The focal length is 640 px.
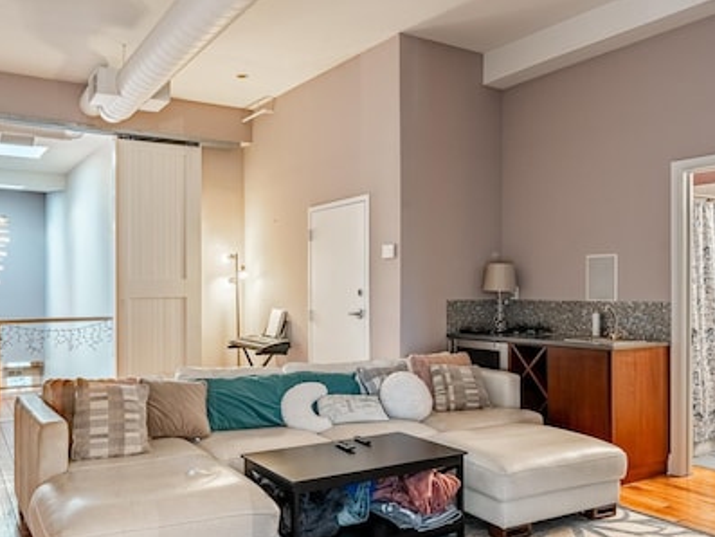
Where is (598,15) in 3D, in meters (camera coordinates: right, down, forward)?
(1.79, -1.89, 5.07)

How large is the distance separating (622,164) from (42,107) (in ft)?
17.3

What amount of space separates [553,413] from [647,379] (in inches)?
26.6

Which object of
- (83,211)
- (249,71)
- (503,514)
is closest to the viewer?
(503,514)

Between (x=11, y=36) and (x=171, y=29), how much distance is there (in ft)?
6.41

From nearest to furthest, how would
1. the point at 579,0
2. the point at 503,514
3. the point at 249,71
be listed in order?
the point at 503,514 → the point at 579,0 → the point at 249,71

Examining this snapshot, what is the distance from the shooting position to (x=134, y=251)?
6.63 m

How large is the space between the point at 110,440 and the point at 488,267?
12.1ft

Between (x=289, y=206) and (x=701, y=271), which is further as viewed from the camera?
(x=289, y=206)

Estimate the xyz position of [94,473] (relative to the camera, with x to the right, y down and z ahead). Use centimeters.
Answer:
(-120, 93, 279)

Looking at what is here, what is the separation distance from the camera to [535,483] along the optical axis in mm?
3372

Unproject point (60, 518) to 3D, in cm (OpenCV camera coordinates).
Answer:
(-114, 96, 233)

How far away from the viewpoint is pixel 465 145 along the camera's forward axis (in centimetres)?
587

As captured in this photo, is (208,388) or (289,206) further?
(289,206)

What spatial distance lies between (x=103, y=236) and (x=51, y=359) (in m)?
1.79

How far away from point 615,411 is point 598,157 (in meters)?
2.05

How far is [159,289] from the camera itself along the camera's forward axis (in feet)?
22.2

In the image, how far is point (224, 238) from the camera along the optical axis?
794 centimetres

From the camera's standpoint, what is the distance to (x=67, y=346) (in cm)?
785

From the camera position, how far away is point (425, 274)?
18.1 feet

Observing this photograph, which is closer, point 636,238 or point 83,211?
point 636,238

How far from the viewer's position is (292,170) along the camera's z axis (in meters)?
6.95

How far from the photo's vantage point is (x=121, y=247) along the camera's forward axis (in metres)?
6.56
